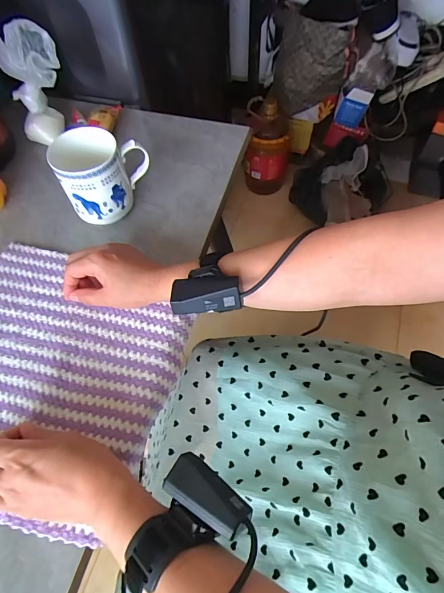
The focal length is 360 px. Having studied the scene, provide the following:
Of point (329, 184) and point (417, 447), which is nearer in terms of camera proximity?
point (417, 447)

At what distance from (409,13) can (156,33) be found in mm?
733

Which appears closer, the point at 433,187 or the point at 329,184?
the point at 329,184

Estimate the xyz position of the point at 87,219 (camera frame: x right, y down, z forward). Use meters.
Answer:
(-0.183, -0.105, 0.488)

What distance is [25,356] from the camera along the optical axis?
0.407 metres

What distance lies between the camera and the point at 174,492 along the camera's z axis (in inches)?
11.20

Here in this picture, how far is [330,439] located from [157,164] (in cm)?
45.7

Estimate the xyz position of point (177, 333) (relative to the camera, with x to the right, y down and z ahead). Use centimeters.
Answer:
(-5.3, 4.4, 42.5)

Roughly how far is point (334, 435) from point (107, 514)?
256 mm

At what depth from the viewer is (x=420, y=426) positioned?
1.043ft

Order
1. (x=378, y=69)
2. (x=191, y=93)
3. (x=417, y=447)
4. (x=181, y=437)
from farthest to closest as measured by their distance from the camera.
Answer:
(x=191, y=93) > (x=378, y=69) > (x=181, y=437) > (x=417, y=447)

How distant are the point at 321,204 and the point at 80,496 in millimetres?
1024

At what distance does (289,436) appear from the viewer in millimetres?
469

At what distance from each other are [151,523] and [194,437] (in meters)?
0.278

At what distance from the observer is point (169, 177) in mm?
546

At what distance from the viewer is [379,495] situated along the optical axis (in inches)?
12.87

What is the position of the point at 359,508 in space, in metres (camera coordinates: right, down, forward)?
(0.128, 0.197, 0.333)

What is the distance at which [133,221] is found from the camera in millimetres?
512

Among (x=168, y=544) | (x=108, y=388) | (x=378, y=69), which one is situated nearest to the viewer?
(x=168, y=544)

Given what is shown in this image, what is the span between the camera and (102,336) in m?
0.419

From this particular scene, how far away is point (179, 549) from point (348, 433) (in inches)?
8.89

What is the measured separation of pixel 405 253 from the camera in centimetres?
28.8

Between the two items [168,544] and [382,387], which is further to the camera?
[382,387]
